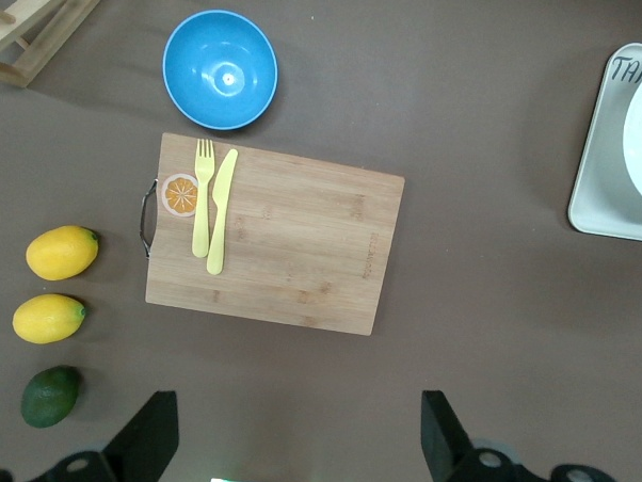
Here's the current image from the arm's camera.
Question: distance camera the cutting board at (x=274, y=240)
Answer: The camera is 582 millimetres from the cutting board at (x=274, y=240).

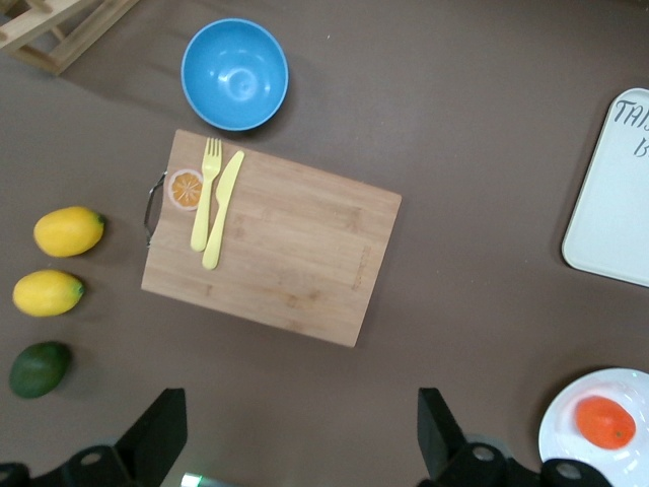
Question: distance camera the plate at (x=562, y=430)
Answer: The camera is 623 millimetres from the plate at (x=562, y=430).

